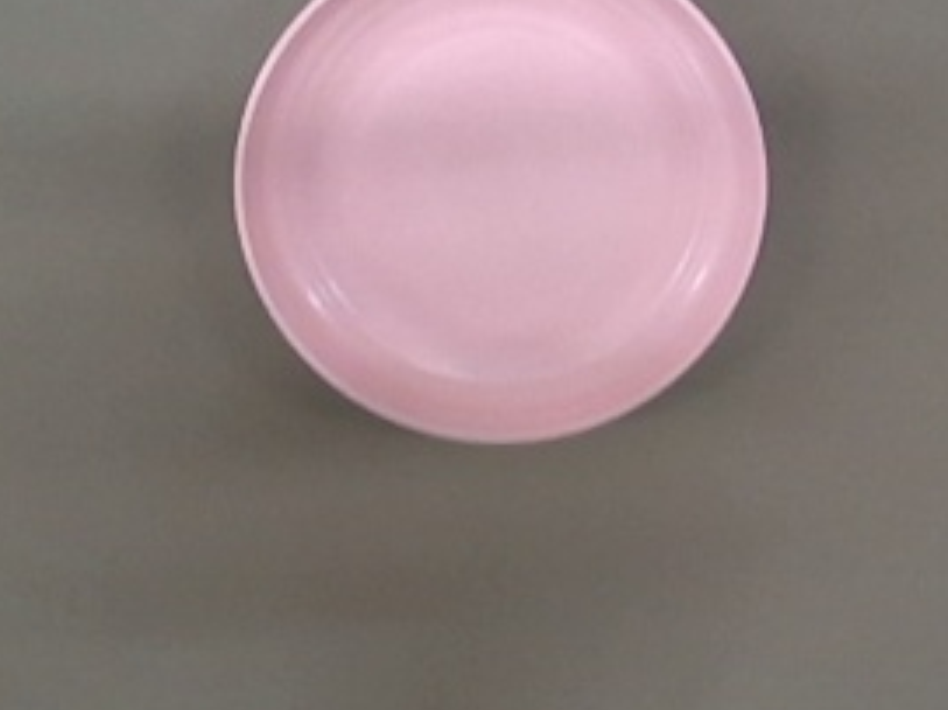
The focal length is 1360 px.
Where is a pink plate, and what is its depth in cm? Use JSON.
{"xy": [501, 176], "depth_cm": 52.6}
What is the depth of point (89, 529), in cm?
57.1
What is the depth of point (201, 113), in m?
0.512
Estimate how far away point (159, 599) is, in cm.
58.5
